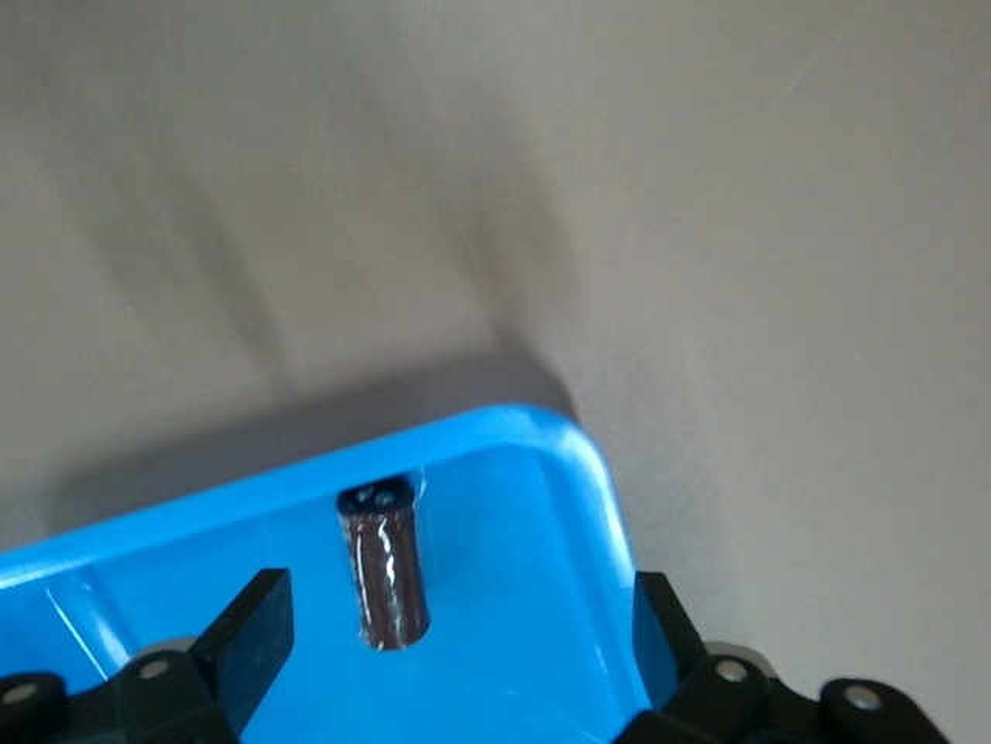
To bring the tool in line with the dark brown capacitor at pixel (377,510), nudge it left.
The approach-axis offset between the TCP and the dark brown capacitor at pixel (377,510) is 5.8 centimetres.
